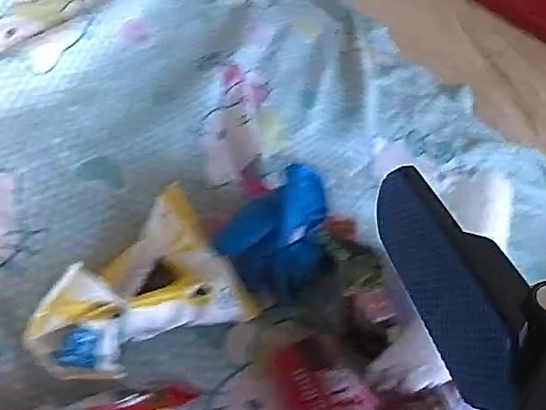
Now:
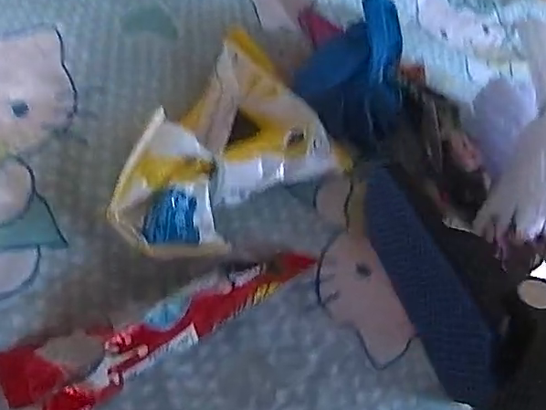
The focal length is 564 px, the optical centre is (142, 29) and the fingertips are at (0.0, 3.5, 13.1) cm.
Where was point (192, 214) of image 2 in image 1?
[96, 346]
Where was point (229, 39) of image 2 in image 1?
[164, 197]
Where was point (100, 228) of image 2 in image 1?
[26, 347]
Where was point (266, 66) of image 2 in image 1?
[191, 224]
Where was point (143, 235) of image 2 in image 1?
[55, 358]
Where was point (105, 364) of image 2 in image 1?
out of view
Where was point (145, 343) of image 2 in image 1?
out of view
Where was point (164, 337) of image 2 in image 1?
out of view
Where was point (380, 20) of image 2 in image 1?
[299, 190]
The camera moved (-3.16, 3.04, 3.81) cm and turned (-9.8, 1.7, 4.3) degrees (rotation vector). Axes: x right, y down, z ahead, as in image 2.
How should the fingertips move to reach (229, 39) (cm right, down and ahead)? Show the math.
Same point in image 1: (164, 197)
Lens distortion: small
With the camera's turn undone = (164, 197) rotated by (9.8, -1.7, -4.3) degrees = (155, 95)
Disparity in x = 155 - 229 = -74 px
Pixels from centre = 155 - 142 = 13 px
Depth = (focal length * move right - pixels from centre * move ahead) / disparity = (564 * (-3.16) - 13 * 3.81) / (-74) = (-1782.24 - 49.53) / (-74) = -1831.77 / (-74) = 24.8 cm
Right of the camera = (x - centre x) * depth / focal length = (229 - 142) * 24.8 / 564 = 3.8 cm
Down from the camera = (y - centre y) * depth / focal length = (39 - 29) * 24.8 / 564 = 0.4 cm
Offset = (right, down, depth) - fingertips = (3.8, 0.4, 24.8) - (0.0, 3.5, 13.1) = (3.8, -3.1, 11.7) cm
Would the fingertips close on that exact spot? no
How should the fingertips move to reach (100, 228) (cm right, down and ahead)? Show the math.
Same point in image 1: (26, 347)
Lens distortion: too large to triangulate
Depth: about 18.4 cm
Right of the camera: about -1.4 cm
Down from the camera: about 6.8 cm
Offset = (right, down, depth) - fingertips = (-1.4, 6.8, 18.4) - (0.0, 3.5, 13.1) = (-1.4, 3.3, 5.3) cm
Would the fingertips close on that exact spot? no
